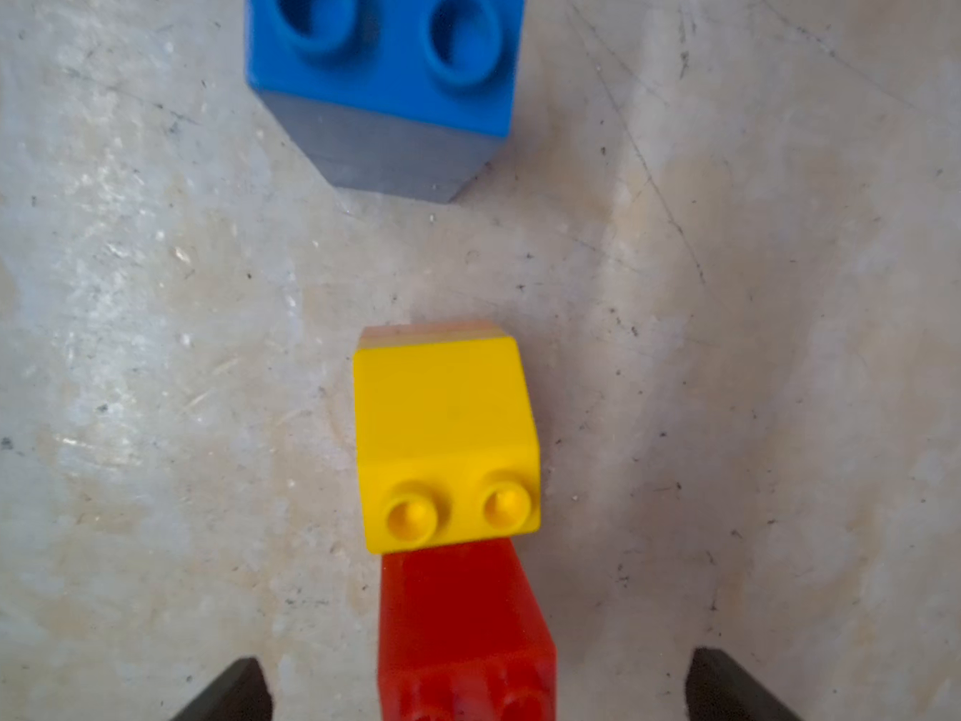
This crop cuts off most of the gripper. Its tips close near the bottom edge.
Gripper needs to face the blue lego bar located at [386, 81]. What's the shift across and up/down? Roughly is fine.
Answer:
left 1 cm and up 10 cm
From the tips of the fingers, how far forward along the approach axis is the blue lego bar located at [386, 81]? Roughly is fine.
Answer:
1 cm
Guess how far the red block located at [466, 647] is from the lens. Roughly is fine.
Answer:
8 cm
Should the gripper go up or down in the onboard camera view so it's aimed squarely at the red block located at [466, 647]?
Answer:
up
